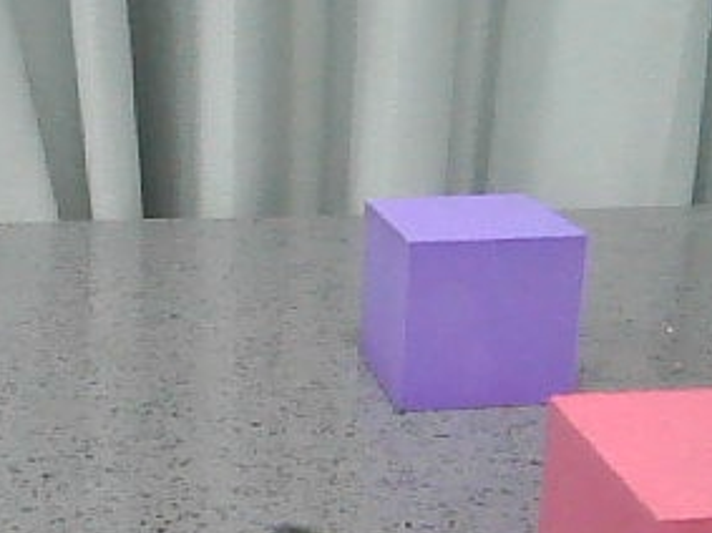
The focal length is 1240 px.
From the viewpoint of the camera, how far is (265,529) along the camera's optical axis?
0.337 metres

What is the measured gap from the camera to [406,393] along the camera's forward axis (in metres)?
0.417

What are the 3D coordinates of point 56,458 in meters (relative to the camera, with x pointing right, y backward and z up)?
(-0.092, -0.374, -0.059)

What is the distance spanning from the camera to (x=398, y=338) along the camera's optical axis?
16.36 inches

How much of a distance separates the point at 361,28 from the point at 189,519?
378mm

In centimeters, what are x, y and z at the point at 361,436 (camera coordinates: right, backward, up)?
(0.2, -40.0, -5.5)

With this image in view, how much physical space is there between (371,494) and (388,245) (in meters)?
0.101

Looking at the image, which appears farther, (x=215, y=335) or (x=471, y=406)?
(x=215, y=335)

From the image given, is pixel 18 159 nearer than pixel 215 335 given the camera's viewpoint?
No

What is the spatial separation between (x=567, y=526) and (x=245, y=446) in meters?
0.140

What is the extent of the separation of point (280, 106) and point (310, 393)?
27.0cm

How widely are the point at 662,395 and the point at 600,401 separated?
15 millimetres

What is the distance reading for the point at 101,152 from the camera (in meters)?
0.631

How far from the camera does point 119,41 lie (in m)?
0.617

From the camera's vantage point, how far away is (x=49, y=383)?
0.431 metres

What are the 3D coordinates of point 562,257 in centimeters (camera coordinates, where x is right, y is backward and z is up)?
(6.7, -41.4, 0.3)

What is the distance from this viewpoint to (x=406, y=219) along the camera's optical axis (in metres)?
0.427

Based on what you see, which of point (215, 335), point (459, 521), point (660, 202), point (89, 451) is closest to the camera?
point (459, 521)

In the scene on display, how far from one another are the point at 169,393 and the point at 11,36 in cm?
26.1

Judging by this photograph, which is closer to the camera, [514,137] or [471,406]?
[471,406]

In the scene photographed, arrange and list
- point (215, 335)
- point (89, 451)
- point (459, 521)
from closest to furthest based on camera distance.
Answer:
point (459, 521) → point (89, 451) → point (215, 335)

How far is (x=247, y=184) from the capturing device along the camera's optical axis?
661mm

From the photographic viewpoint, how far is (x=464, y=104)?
70.0 centimetres
